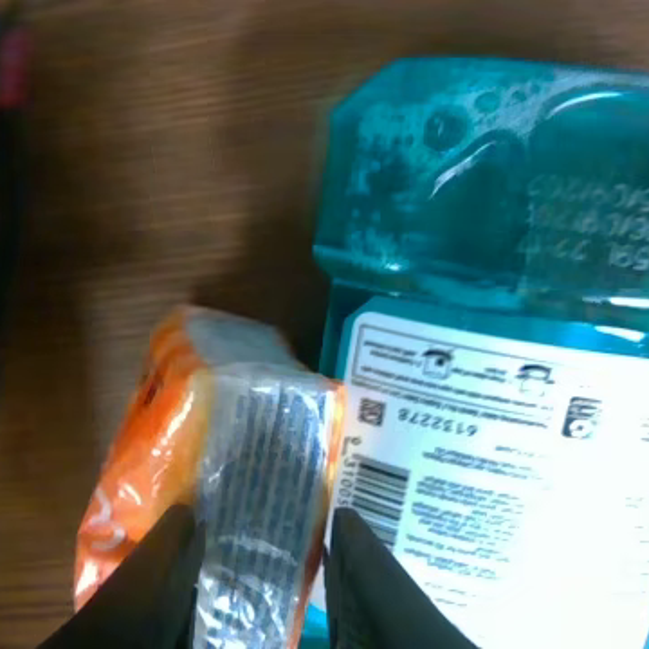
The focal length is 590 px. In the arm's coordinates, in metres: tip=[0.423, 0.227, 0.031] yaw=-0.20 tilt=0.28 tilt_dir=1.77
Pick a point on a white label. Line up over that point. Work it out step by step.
White label: pixel (527, 447)
Where the gripper would land: (258, 537)
Offset right in the image ≈ 0.042 m
Offset up in the image ≈ 0.015 m
Image right, in the arm's axes = (cos(yaw), sin(yaw)) = (cos(-0.20), sin(-0.20)) = (0.980, -0.199)
Image up, in the arm's axes = (-sin(yaw), cos(yaw)) = (0.199, 0.980)
Move = offset right × image right + offset up × image up = 0.042 × (0.980, -0.199) + 0.015 × (0.199, 0.980) = (0.044, 0.006) m
New position = tip + move = (0.423, 0.227) + (0.044, 0.006) = (0.467, 0.233) m
Length of the move = √(0.044² + 0.006²) = 0.044 m
Lined up already (within 0.02 m)? 0.044 ≥ 0.02, so no
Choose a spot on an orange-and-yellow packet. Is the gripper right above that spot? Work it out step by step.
Orange-and-yellow packet: pixel (226, 442)
Where the gripper would land: (258, 537)
Offset right in the image ≈ -0.005 m
Offset up in the image ≈ 0.017 m
Image right, in the arm's axes = (cos(yaw), sin(yaw)) = (cos(-0.20), sin(-0.20)) = (0.980, -0.199)
Image up, in the arm's axes = (-sin(yaw), cos(yaw)) = (0.199, 0.980)
Move = offset right × image right + offset up × image up = -0.005 × (0.980, -0.199) + 0.017 × (0.199, 0.980) = (-0.002, 0.018) m
New position = tip + move = (0.423, 0.227) + (-0.002, 0.018) = (0.421, 0.245) m
Length of the move = √((-0.002)² + 0.018²) = 0.018 m
Lined up (within 0.02 m)? 0.018 < 0.02, so yes
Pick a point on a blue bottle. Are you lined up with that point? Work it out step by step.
Blue bottle: pixel (575, 246)
Where the gripper would land: (258, 537)
Offset right in the image ≈ 0.046 m
Offset up in the image ≈ 0.047 m
Image right, in the arm's axes = (cos(yaw), sin(yaw)) = (cos(-0.20), sin(-0.20)) = (0.980, -0.199)
Image up, in the arm's axes = (-sin(yaw), cos(yaw)) = (0.199, 0.980)
Move = offset right × image right + offset up × image up = 0.046 × (0.980, -0.199) + 0.047 × (0.199, 0.980) = (0.054, 0.037) m
New position = tip + move = (0.423, 0.227) + (0.054, 0.037) = (0.477, 0.264) m
Length of the move = √(0.054² + 0.037²) = 0.065 m
Lined up (within 0.02 m)? 0.065 ≥ 0.02, so no
